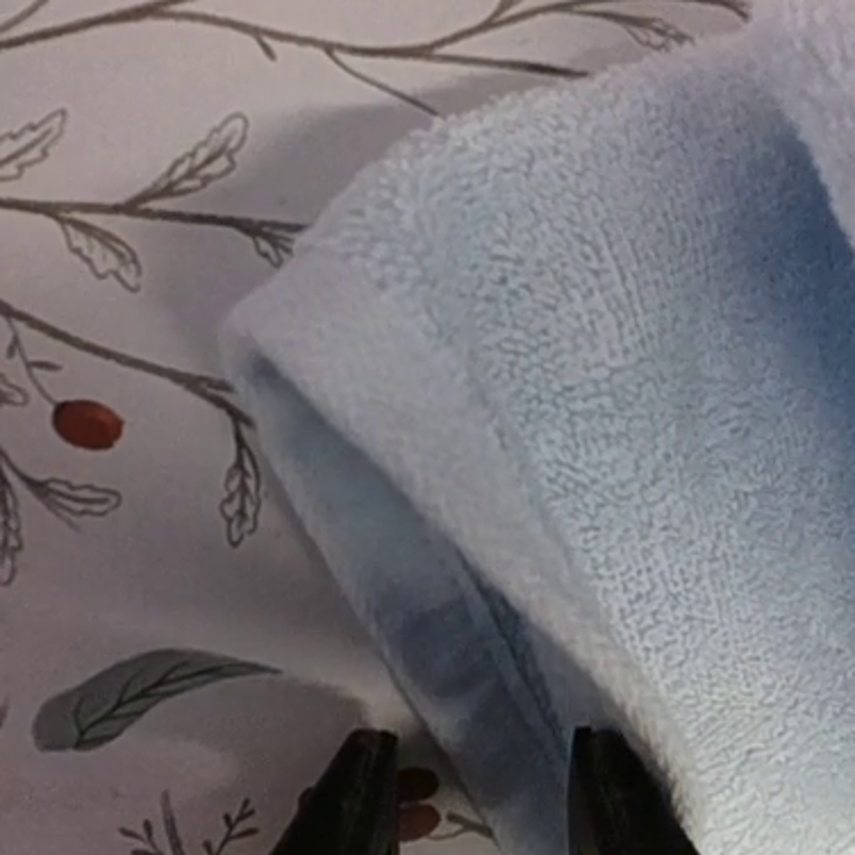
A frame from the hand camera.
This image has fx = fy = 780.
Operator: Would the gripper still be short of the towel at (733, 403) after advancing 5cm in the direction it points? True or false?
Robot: False
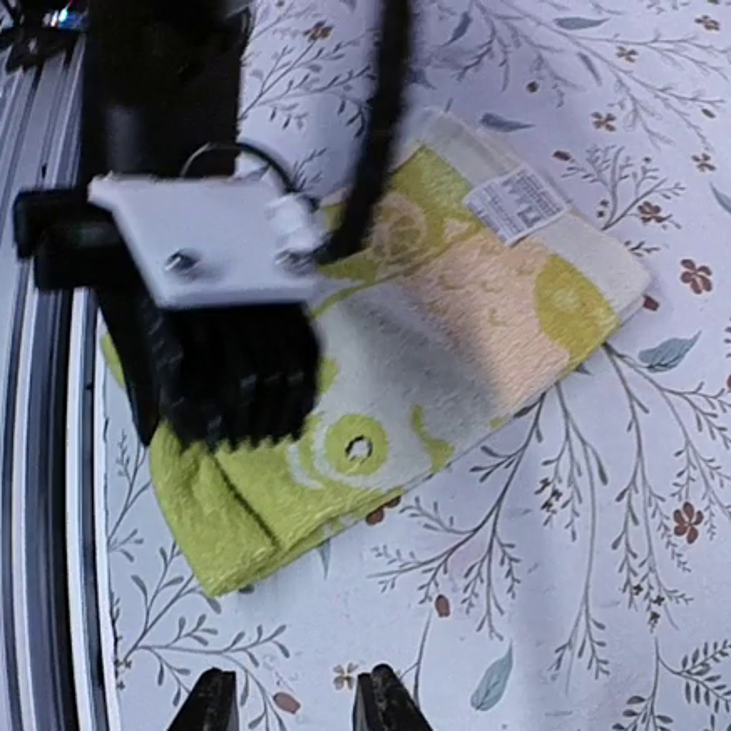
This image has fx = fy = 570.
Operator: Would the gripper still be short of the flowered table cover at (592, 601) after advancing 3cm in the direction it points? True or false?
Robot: True
